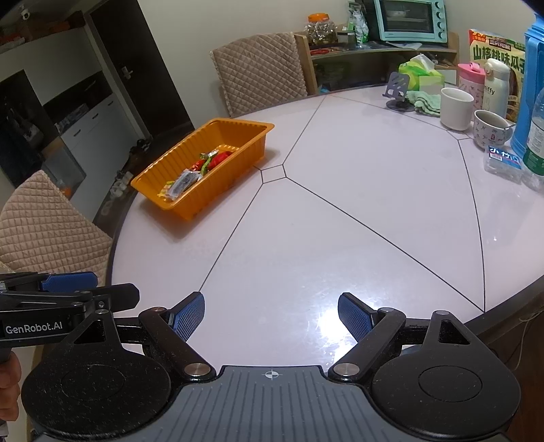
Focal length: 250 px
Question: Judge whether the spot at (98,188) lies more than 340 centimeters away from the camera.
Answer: no

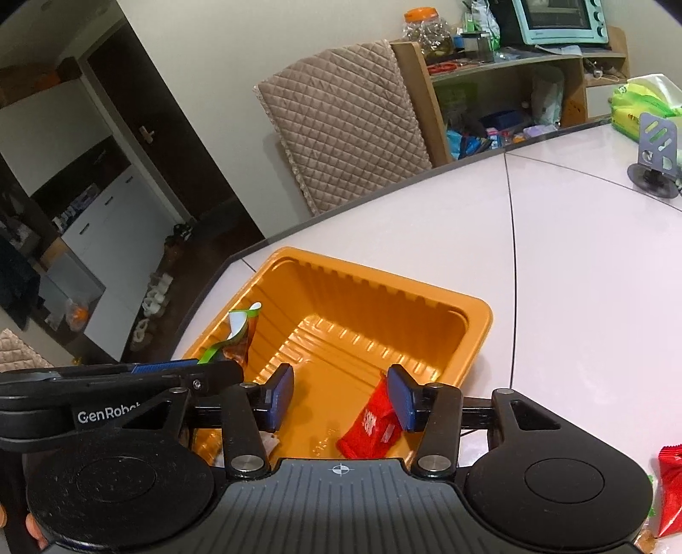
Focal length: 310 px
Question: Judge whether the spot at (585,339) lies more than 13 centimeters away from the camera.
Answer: yes

